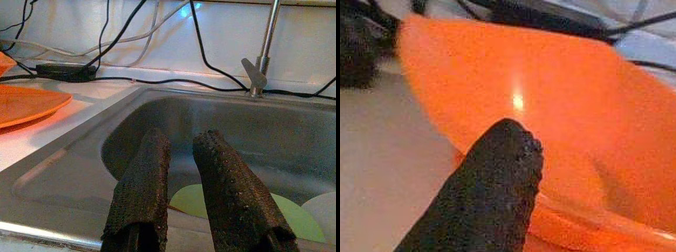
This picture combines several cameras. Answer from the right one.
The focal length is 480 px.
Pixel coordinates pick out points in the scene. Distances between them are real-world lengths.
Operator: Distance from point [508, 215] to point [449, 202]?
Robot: The distance separating point [449, 202] and point [508, 215] is roughly 0.9 cm.
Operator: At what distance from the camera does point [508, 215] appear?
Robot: Point [508, 215] sits 7.6 cm from the camera.
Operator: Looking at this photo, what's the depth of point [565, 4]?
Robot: The distance from the camera to point [565, 4] is 54.3 cm.
